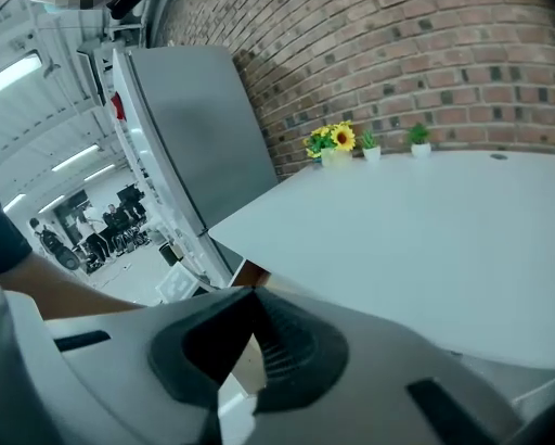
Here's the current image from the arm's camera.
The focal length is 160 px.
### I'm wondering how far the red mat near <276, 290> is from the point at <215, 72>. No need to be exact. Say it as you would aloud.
Not in frame

### What depth does the camera see the point at <389, 259> at? No need to be exact. Say it as you would aloud.
Twenty centimetres

### From where this photo was taken, how far away is the tall grey cabinet? No need to be exact. Say it as you would aloud.
Fifty-four centimetres

### Out of the point at <337, 224> and the point at <197, 191>, which is closer in?
The point at <337, 224>

